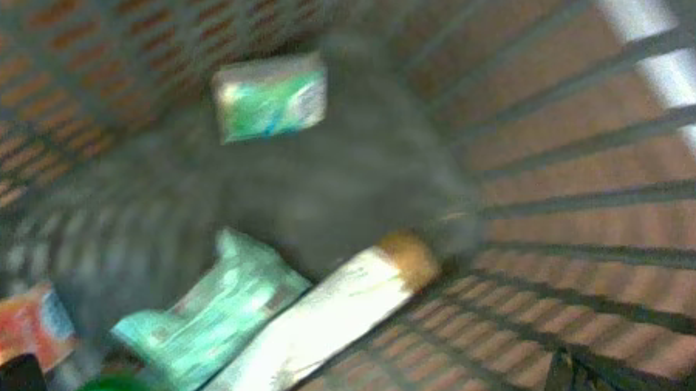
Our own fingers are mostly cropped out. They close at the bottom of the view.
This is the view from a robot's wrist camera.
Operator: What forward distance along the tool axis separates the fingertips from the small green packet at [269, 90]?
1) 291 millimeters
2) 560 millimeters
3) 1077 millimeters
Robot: 1)
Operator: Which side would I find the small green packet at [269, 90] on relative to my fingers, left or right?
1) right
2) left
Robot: 2)
